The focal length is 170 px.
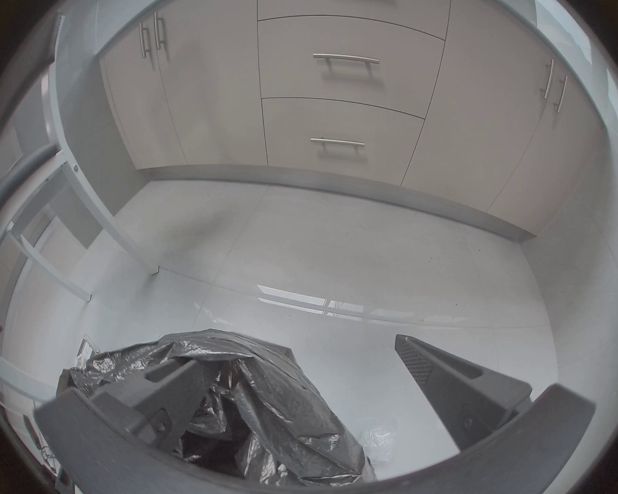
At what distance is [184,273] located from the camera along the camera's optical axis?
1.394 ft

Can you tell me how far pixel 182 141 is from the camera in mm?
523

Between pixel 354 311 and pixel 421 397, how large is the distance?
248 mm

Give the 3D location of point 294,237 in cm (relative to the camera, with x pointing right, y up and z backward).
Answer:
(-4.2, 2.9, -51.8)

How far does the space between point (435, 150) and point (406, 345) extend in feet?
1.833

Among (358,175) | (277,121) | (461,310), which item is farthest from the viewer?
(358,175)

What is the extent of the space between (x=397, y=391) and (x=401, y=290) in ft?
0.791

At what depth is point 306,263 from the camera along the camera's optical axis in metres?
0.461

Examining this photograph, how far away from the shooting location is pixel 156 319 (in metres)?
0.336

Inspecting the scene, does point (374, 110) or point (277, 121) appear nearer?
point (374, 110)

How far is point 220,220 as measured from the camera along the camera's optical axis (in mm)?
558

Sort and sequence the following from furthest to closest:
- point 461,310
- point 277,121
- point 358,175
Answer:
point 358,175 > point 277,121 > point 461,310

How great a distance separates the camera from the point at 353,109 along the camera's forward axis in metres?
0.383

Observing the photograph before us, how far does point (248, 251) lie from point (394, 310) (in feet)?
1.356

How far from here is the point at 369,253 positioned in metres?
0.487

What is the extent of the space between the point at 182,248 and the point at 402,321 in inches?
25.59

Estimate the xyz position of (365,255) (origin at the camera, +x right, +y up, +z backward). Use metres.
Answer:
(0.161, -0.024, -0.481)

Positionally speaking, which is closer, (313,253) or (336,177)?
(313,253)

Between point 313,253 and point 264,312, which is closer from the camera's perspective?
point 264,312

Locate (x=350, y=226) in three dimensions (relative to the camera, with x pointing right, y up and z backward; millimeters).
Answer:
(133, 67, -554)

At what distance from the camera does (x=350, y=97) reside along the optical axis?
361 millimetres

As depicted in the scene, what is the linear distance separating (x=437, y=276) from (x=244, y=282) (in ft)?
1.777

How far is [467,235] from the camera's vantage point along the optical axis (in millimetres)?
557
